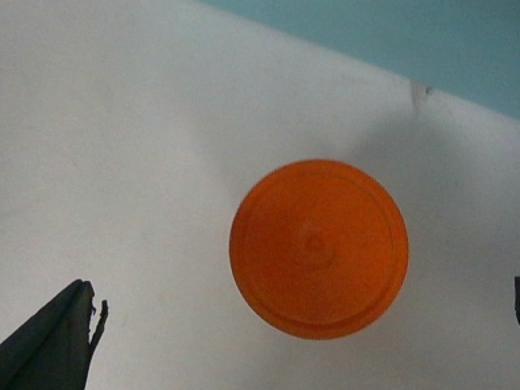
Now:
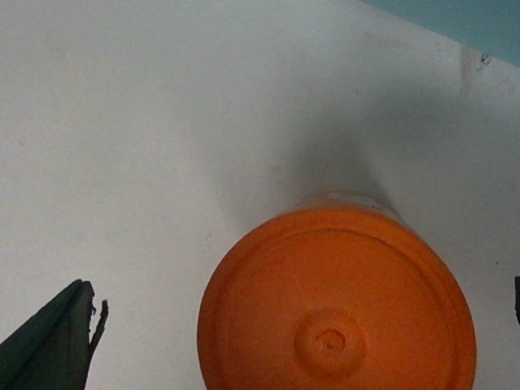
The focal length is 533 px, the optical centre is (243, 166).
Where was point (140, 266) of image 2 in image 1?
[169, 258]
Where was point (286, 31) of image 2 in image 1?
[281, 75]
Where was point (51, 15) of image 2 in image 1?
[101, 67]
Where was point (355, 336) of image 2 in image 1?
[332, 242]
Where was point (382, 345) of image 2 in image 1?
[349, 247]
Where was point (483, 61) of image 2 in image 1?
[427, 92]
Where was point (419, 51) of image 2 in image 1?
[381, 87]
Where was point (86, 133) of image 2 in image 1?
[127, 155]
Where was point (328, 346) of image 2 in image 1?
[315, 250]
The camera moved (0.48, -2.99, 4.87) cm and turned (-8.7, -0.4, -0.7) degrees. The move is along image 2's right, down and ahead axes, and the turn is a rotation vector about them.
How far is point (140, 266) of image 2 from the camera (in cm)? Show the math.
In image 1: (169, 258)
Lens distortion: small
With the camera's turn undone = (169, 258) rotated by (8.7, 0.4, 0.7) degrees = (173, 175)
Shift in y = 175 - 266 = -91 px
Pixels from centre = 175 - 166 = 9 px
Depth = (focal length × move down - pixels from centre × move ahead) / shift = (533 × (-2.99) - 9 × 4.87) / (-91) = (-1593.67 - 43.83) / (-91) = -1637.5 / (-91) = 18.0 cm
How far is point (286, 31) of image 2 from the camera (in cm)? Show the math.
In image 1: (281, 75)
Lens distortion: small
With the camera's turn undone = (281, 75) rotated by (8.7, 0.4, 0.7) degrees = (288, -11)
Shift in y = -11 - 31 = -42 px
Pixels from centre = -11 - 166 = -177 px
Depth = (focal length × move down - pixels from centre × move ahead) / shift = (533 × (-2.99) - (-177) × 4.87) / (-42) = (-1593.67 - (-861.99)) / (-42) = -731.68 / (-42) = 17.4 cm
